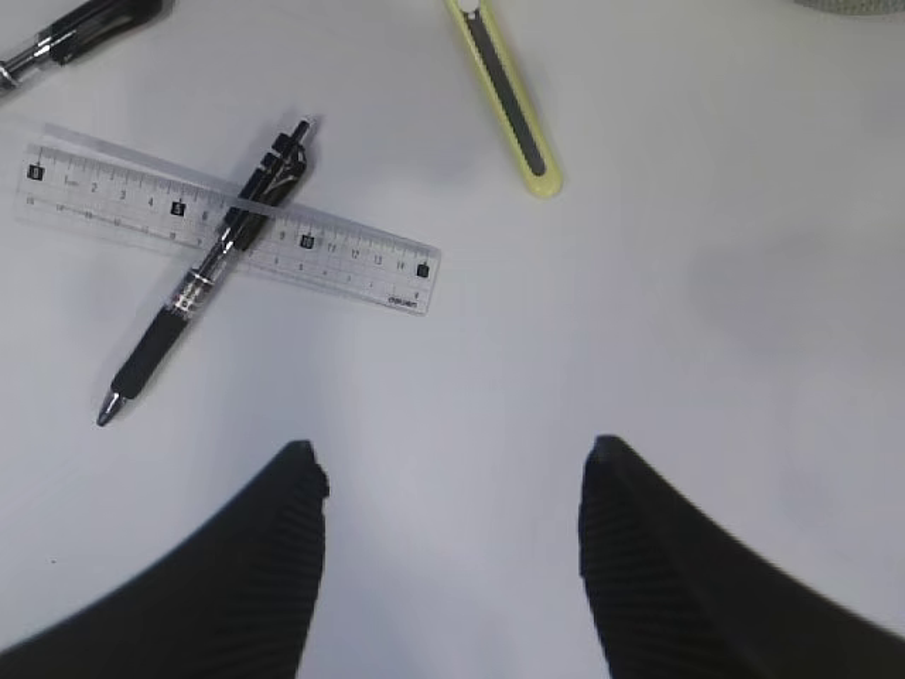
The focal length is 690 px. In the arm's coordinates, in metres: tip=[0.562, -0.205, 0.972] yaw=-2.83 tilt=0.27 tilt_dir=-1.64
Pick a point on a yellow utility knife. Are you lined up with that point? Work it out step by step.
Yellow utility knife: at (511, 88)
Where the gripper would land: (398, 298)
Error right in the picture ~ 0.048 m
Error up in the picture ~ 0.087 m
Picture right, in the arm's axes = (cos(yaw), sin(yaw)) = (cos(-2.83), sin(-2.83)) = (-0.952, -0.307)
Picture up, in the arm's axes = (-sin(yaw), cos(yaw)) = (0.307, -0.952)
Move = error right * picture right + error up * picture up = 0.048 * (-0.952, -0.307) + 0.087 * (0.307, -0.952) = (-0.019, -0.098) m
Target = tip + move = (0.562, -0.205) + (-0.019, -0.098) = (0.543, -0.303) m
Length of the move = sqrt((-0.019)**2 + (-0.098)**2) = 0.100 m
Lined up (within 0.02 m)? 0.100 >= 0.02, so no
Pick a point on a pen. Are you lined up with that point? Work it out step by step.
Pen: at (277, 176)
Where the gripper would land: (398, 298)
Error right in the picture ~ -0.048 m
Error up in the picture ~ 0.051 m
Picture right, in the arm's axes = (cos(yaw), sin(yaw)) = (cos(-2.83), sin(-2.83)) = (-0.952, -0.307)
Picture up, in the arm's axes = (-sin(yaw), cos(yaw)) = (0.307, -0.952)
Move = error right * picture right + error up * picture up = -0.048 * (-0.952, -0.307) + 0.051 * (0.307, -0.952) = (0.061, -0.034) m
Target = tip + move = (0.562, -0.205) + (0.061, -0.034) = (0.623, -0.239) m
Length of the move = sqrt(0.061**2 + (-0.034)**2) = 0.070 m
Lined up (within 0.02 m)? 0.070 >= 0.02, so no
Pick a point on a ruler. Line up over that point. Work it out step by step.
Ruler: at (71, 191)
Where the gripper would land: (398, 298)
Error right in the picture ~ -0.122 m
Error up in the picture ~ 0.045 m
Picture right, in the arm's axes = (cos(yaw), sin(yaw)) = (cos(-2.83), sin(-2.83)) = (-0.952, -0.307)
Picture up, in the arm's axes = (-sin(yaw), cos(yaw)) = (0.307, -0.952)
Move = error right * picture right + error up * picture up = -0.122 * (-0.952, -0.307) + 0.045 * (0.307, -0.952) = (0.130, -0.005) m
Target = tip + move = (0.562, -0.205) + (0.130, -0.005) = (0.692, -0.210) m
Length of the move = sqrt(0.130**2 + (-0.005)**2) = 0.130 m
Lined up already (within 0.02 m)? 0.130 >= 0.02, so no
